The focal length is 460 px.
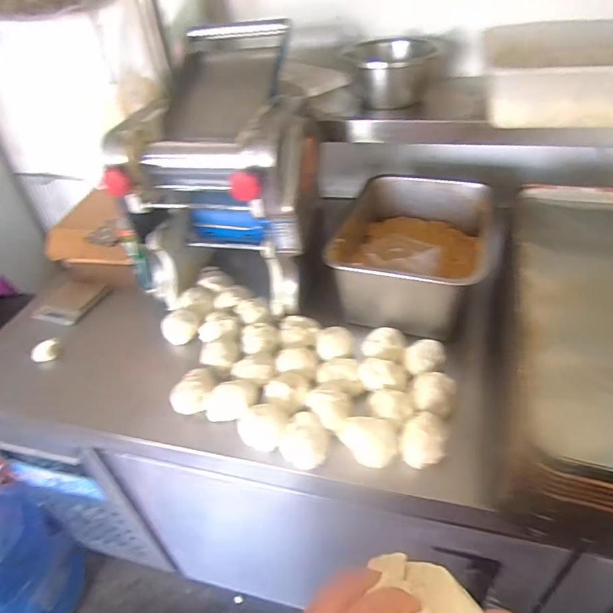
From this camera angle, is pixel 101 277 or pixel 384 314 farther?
pixel 101 277

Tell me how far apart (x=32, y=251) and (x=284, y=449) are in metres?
1.440

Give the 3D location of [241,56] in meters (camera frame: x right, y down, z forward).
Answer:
(-0.123, -0.471, 0.862)

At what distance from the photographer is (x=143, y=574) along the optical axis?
130.8 cm

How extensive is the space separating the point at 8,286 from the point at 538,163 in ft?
4.827

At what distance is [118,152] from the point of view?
698 millimetres

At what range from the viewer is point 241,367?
2.464 feet

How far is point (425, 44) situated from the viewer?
87.7 centimetres

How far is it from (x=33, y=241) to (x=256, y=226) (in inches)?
45.88

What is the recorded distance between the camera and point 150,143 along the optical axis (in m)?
0.760

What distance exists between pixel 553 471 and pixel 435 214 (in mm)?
647

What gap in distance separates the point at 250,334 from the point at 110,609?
3.293ft

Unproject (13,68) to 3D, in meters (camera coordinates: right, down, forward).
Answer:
(-0.852, -0.692, 1.329)

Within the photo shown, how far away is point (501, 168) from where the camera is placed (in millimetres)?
1193

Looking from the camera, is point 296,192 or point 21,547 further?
point 21,547

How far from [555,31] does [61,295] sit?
112.6 centimetres

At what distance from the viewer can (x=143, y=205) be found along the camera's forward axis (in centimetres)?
75.9

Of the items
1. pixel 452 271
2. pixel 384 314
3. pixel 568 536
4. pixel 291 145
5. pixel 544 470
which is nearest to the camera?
pixel 544 470

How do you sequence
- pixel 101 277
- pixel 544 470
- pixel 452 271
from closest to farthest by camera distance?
pixel 544 470
pixel 452 271
pixel 101 277

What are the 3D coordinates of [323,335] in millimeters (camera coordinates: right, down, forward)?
(29, 51, 796)

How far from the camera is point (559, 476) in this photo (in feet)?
1.482

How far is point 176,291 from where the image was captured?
896mm

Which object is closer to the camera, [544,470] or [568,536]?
[544,470]
